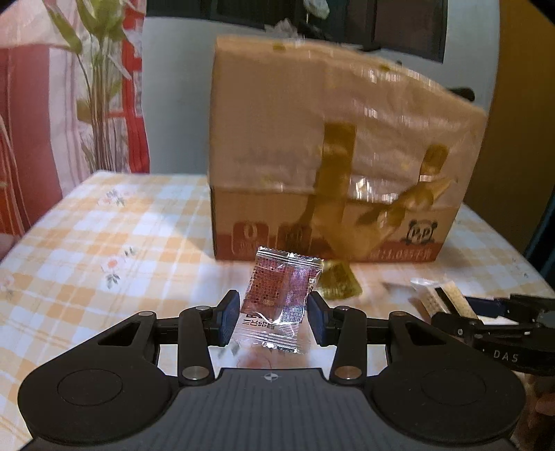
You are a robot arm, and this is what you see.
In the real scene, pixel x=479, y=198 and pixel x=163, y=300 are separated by 35.7 in, point to point.
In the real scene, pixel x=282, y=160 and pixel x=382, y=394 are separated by 7.8 in, point to point.
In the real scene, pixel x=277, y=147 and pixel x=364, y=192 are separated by 3.7 in, point to point.
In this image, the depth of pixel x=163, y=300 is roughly 8.9 in.
